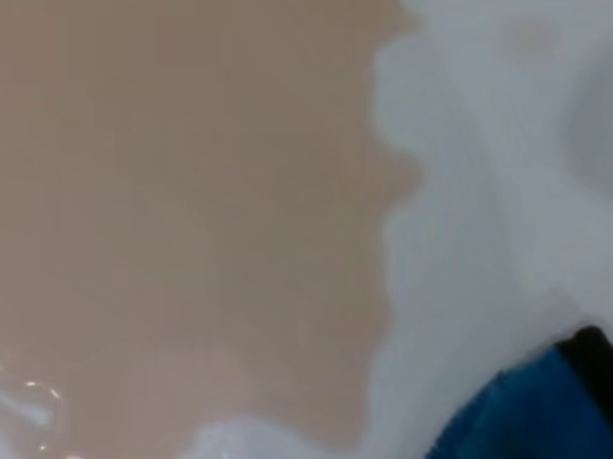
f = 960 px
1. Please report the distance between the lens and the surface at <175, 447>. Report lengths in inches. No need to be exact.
7 inches
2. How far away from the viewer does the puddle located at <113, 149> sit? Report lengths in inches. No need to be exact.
8 inches
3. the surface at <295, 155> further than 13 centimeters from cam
yes
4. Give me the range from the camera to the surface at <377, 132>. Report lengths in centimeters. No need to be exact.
19 centimeters
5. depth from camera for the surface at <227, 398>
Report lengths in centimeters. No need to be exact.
19 centimeters
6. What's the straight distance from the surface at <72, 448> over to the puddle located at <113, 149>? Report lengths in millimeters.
59 millimeters
